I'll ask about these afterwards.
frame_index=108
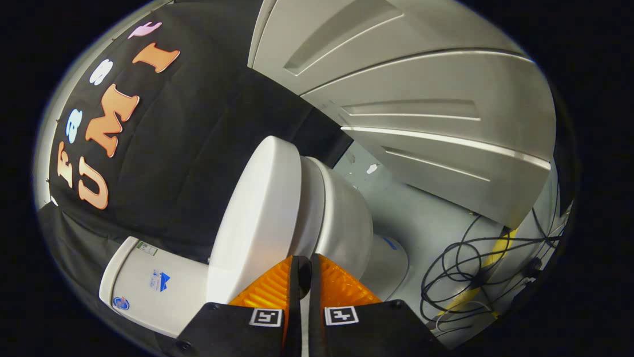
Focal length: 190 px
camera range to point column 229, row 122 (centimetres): 86.1
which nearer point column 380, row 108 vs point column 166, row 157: point column 380, row 108
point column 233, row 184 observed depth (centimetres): 101.9
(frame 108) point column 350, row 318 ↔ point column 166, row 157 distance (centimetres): 109.2
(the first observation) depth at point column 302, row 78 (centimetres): 27.1
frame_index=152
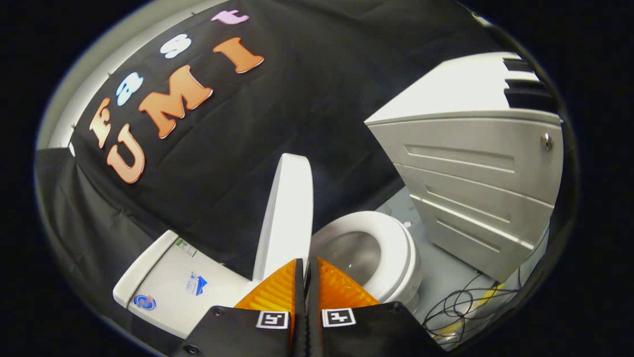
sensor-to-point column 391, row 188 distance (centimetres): 124.6
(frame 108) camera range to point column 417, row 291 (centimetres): 38.6
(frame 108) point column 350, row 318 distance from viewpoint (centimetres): 5.9
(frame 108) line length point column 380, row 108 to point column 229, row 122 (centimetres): 85.3
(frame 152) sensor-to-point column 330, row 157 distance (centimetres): 108.0
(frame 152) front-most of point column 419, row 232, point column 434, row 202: point column 434, row 202
